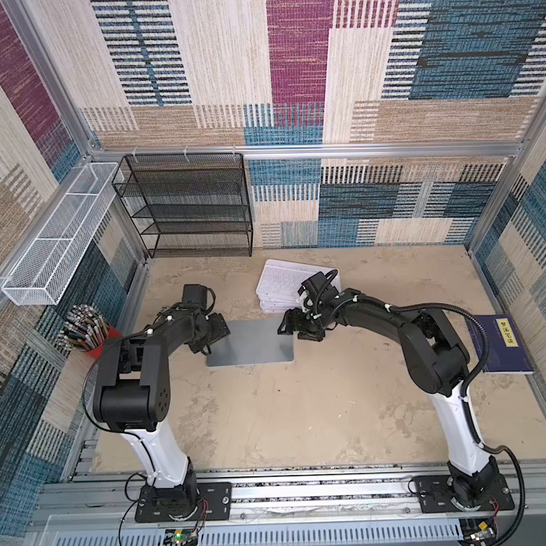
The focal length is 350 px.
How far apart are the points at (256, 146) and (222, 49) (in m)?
0.244
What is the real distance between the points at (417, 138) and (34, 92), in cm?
93.6
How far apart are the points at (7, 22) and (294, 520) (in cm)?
118.4
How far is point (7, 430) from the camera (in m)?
0.687
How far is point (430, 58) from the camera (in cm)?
79.5
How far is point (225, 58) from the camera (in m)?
0.784
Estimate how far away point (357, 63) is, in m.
0.802
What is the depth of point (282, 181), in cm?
106.4
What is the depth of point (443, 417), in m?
0.631
